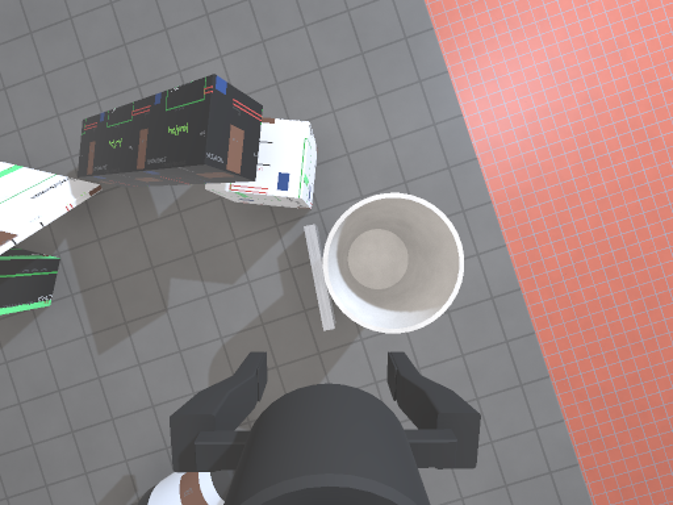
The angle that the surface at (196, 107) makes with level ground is 29 deg.
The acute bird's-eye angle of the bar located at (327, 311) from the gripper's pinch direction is 79 deg.
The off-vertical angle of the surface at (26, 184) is 42 deg.
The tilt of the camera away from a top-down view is 2 deg.
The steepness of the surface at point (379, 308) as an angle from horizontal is 81 deg.
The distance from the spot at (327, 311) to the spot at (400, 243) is 8.9 cm.
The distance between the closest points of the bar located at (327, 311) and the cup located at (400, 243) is 1.5 cm.
